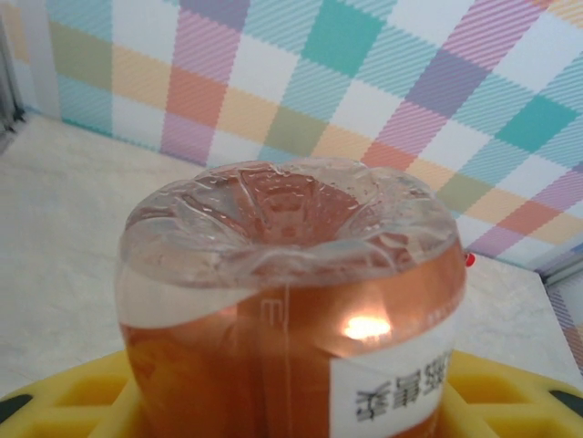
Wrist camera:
Is the copper-labelled bottle at (291,301) nearer to the camera than the spot at pixel (507,250), or the other way round? That would be the copper-labelled bottle at (291,301).
Which object has the greater depth, the spot at pixel (566,118) or the spot at pixel (547,303)? The spot at pixel (547,303).
Could you estimate how far the spot at pixel (491,21) is from the camera in mm? Somewhere near 463 millimetres.
